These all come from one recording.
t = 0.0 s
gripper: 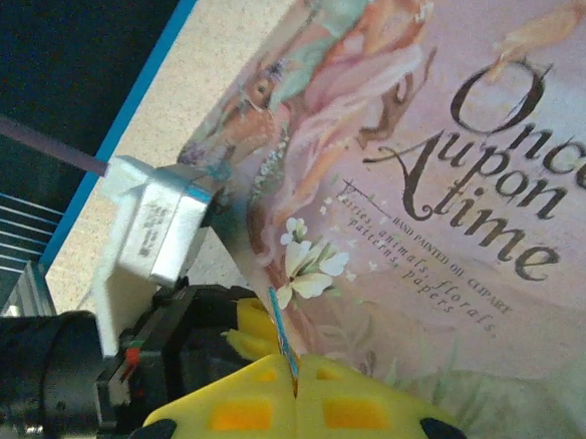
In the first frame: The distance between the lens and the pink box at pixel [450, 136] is 13.6 cm.
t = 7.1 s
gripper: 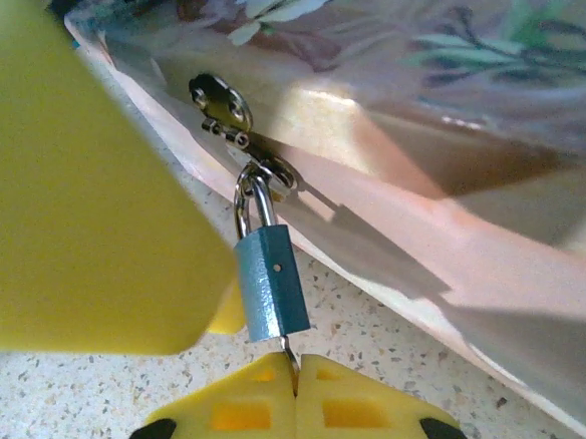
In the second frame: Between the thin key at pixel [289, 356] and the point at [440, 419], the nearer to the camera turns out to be the point at [440, 419].
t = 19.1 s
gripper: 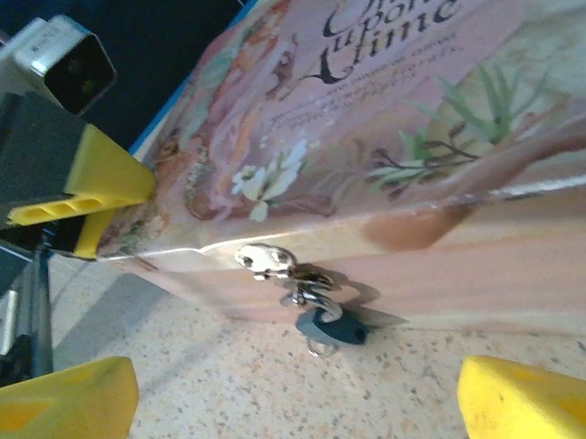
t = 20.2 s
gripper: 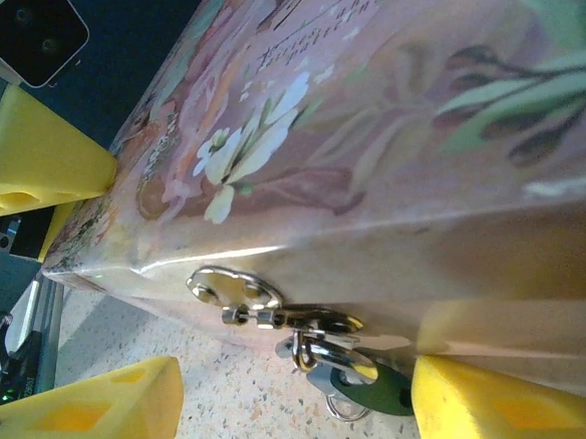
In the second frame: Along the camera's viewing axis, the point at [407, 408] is 6.5 cm out.
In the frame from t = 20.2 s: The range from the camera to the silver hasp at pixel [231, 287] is 6.8 cm.
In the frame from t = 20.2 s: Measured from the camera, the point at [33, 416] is 6.4 cm away.
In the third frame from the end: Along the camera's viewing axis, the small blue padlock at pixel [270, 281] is 8.8 cm out.
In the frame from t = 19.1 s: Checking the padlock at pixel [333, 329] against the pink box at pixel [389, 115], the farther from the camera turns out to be the padlock.
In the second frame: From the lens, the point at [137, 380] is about 16.8 cm away.
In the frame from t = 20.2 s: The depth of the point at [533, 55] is 3.7 cm.
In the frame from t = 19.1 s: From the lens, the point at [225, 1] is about 64.8 cm away.
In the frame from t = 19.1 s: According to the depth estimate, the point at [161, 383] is 24.9 cm from the camera.
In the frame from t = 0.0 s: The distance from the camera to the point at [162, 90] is 49.4 cm.
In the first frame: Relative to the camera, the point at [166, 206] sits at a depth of 14.2 cm.
